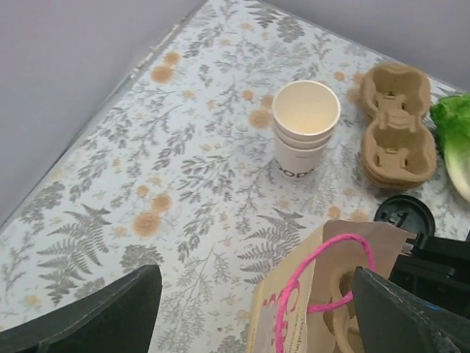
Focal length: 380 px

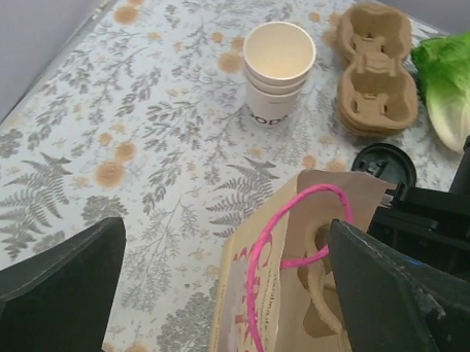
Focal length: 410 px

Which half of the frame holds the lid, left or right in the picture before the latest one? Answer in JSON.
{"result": "right"}
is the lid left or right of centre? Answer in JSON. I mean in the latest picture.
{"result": "right"}
